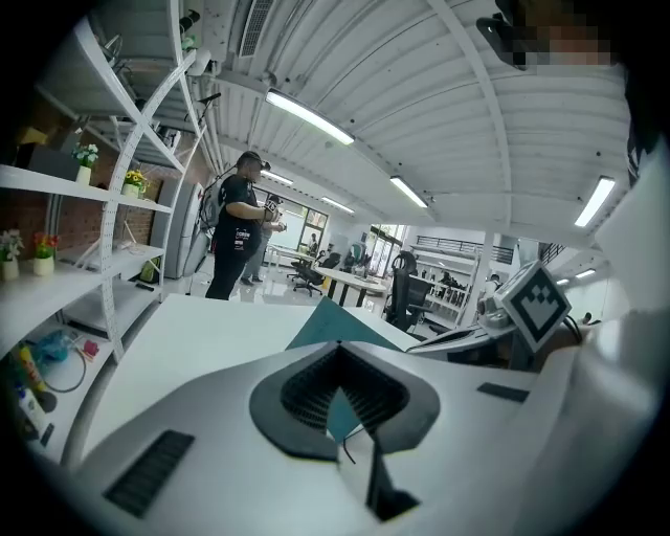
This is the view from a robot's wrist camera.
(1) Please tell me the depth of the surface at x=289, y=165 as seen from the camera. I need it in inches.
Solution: It's roughly 130.7 in from the lens.
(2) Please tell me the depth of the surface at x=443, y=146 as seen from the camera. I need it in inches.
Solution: It's roughly 64.0 in from the lens.
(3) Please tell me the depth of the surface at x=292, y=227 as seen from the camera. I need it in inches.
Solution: It's roughly 178.4 in from the lens.
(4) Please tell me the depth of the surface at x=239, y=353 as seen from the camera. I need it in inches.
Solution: It's roughly 10.2 in from the lens.
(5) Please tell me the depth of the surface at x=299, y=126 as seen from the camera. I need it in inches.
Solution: It's roughly 79.7 in from the lens.
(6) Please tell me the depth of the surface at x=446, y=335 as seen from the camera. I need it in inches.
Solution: It's roughly 7.2 in from the lens.
